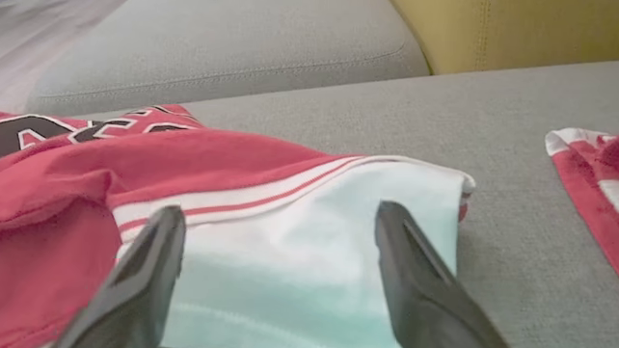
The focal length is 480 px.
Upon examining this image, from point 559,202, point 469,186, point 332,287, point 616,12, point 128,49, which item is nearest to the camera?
point 332,287

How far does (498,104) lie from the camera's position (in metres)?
0.351

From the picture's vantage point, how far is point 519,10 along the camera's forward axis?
0.510 m

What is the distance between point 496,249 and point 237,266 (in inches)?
4.63

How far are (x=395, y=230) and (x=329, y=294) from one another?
0.090m

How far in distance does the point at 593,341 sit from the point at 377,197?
0.095 metres

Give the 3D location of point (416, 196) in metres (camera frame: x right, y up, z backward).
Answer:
(0.043, -0.009, -0.199)

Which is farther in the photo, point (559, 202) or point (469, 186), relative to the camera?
point (559, 202)

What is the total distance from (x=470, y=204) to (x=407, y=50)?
0.417 meters

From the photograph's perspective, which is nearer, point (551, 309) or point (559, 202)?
point (551, 309)

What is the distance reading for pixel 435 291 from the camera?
83 millimetres

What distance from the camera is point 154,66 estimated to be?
24.28 inches

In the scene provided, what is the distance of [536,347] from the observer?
7.11 inches

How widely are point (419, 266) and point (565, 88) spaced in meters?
0.339

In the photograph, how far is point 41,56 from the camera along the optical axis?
2.031m

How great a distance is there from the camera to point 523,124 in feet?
1.045

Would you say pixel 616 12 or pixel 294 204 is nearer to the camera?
pixel 294 204

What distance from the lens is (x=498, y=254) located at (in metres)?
0.219

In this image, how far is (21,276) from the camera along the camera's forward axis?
0.623ft

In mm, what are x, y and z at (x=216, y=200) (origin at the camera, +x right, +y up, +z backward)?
(-42, -12, -214)

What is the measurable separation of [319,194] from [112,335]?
14.2 centimetres

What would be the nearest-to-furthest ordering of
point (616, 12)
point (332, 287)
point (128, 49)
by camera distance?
point (332, 287) < point (616, 12) < point (128, 49)

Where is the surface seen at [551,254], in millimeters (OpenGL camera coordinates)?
(106, -35, -216)
